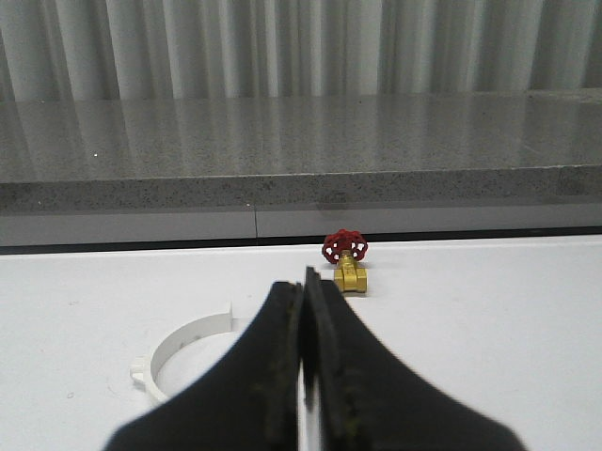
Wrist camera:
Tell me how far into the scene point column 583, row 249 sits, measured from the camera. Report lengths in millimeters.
~546 millimeters
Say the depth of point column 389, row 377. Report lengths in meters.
~0.074 meters
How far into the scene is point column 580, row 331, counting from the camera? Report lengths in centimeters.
~41.2 centimeters
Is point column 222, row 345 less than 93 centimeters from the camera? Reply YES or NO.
YES
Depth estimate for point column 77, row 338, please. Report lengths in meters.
~0.432 meters
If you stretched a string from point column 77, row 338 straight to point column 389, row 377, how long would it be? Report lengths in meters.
~0.433 meters
